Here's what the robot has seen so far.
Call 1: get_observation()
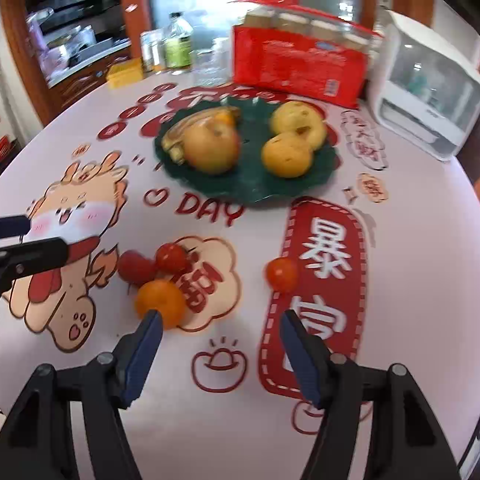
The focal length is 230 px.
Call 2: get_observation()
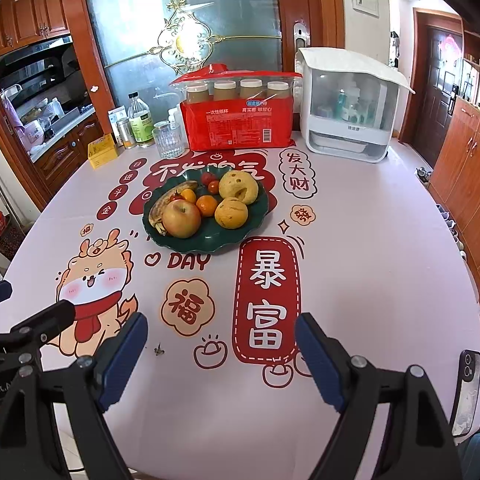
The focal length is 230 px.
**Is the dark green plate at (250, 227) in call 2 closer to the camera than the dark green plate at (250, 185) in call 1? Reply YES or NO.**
NO

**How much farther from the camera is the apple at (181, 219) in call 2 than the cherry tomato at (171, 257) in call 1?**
16.8 cm

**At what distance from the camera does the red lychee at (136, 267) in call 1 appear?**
17.8 cm

